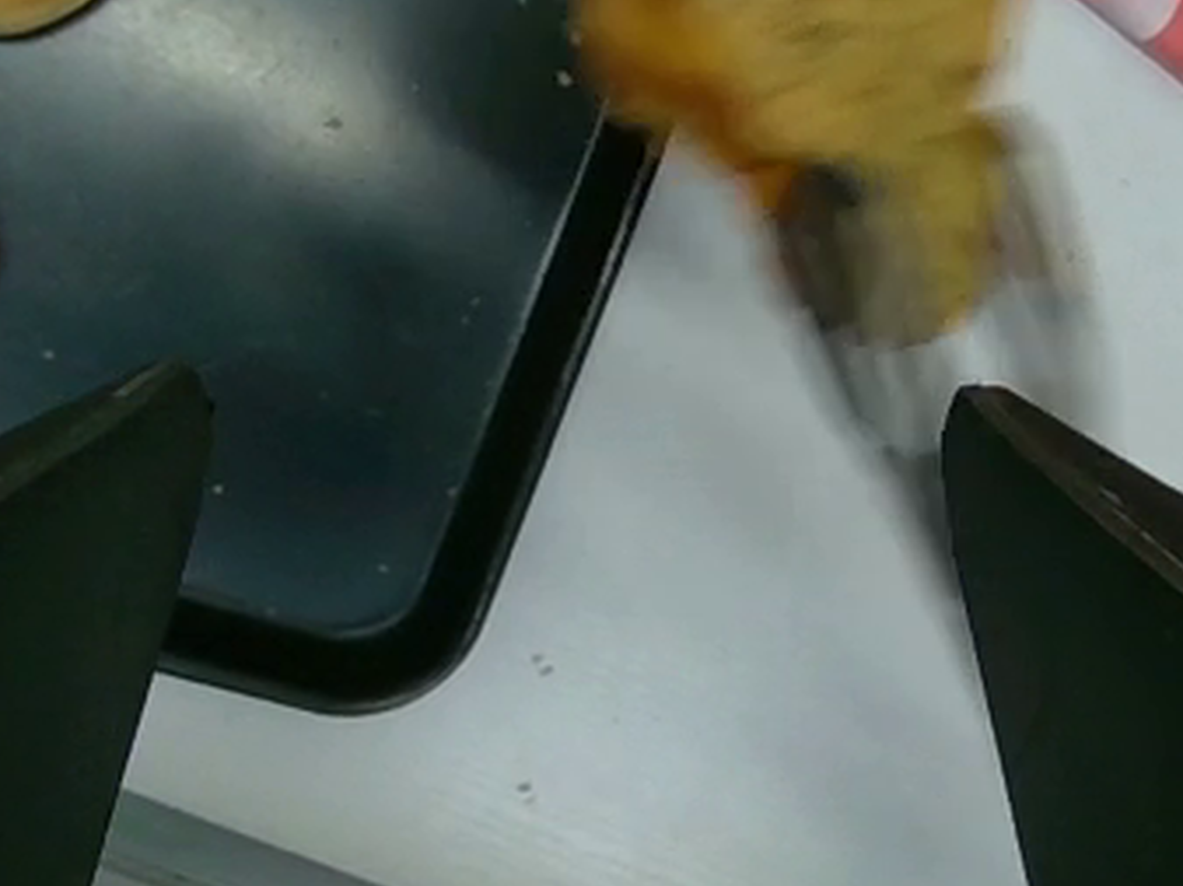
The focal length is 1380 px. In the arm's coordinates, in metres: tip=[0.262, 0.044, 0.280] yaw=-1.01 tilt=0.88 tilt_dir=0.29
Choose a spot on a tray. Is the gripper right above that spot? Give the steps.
Tray: at (316, 166)
Spot straight below the gripper: (327, 263)
Gap right in the picture: about -0.002 m
Gap up in the picture: about 0.029 m
Picture right, in the arm's axes = (cos(yaw), sin(yaw)) = (cos(-1.01), sin(-1.01)) = (0.532, -0.847)
Picture up, in the arm's axes = (-sin(yaw), cos(yaw)) = (0.847, 0.532)
Move = gap right * picture right + gap up * picture up = -0.002 * (0.532, -0.847) + 0.029 * (0.847, 0.532) = (0.023, 0.017) m
Target = tip + move = (0.262, 0.044) + (0.023, 0.017) = (0.285, 0.061) m
Length of the move = sqrt(0.023^2 + 0.017^2) = 0.029 m
Lined up (within 0.02 m)? 0.029 >= 0.02, so no
